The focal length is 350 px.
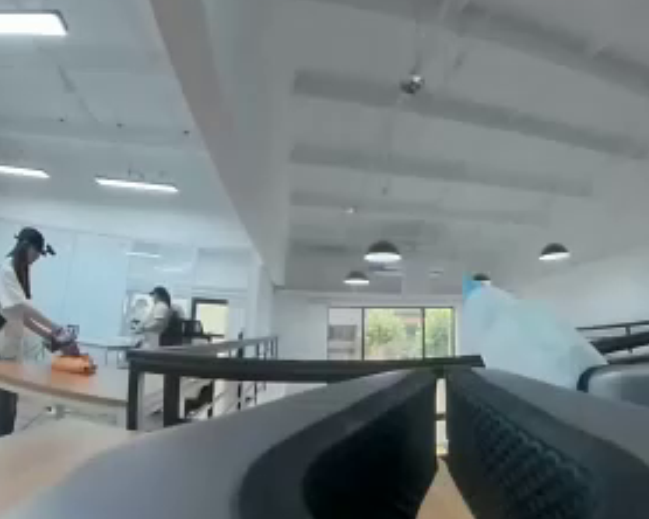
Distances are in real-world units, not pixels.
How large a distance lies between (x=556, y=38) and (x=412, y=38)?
1426 millimetres

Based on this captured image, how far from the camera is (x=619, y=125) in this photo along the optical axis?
11.377 feet

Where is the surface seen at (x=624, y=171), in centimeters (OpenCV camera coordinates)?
(517.7, -138.6, 454.0)

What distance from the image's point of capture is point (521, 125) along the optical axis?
376.4 cm

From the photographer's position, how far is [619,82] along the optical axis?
2468mm

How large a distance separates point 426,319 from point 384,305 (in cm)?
83.4

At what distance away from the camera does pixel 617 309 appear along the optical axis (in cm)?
480.1

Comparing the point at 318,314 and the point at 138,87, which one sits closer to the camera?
the point at 138,87

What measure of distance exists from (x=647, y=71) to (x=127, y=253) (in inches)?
307.44

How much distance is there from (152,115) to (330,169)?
266.4 cm

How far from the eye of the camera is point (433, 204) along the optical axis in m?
6.248

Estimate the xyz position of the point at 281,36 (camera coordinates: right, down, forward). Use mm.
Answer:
(-522, -2061, 3025)

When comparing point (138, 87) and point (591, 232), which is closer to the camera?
point (138, 87)

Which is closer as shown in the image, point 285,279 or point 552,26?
point 552,26

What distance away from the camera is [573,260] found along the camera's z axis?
5490 millimetres

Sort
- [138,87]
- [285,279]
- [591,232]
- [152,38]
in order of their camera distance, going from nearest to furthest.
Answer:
[152,38] < [138,87] < [591,232] < [285,279]

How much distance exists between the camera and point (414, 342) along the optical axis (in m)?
6.415

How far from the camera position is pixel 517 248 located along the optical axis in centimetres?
617.3

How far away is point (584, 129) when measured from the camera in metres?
3.781

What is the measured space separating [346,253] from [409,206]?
159.5 cm

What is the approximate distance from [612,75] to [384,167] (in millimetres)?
3382

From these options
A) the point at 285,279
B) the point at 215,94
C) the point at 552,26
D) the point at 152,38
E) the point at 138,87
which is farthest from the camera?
the point at 285,279

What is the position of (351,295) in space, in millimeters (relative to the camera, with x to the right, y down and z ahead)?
(493, 693, 6864)
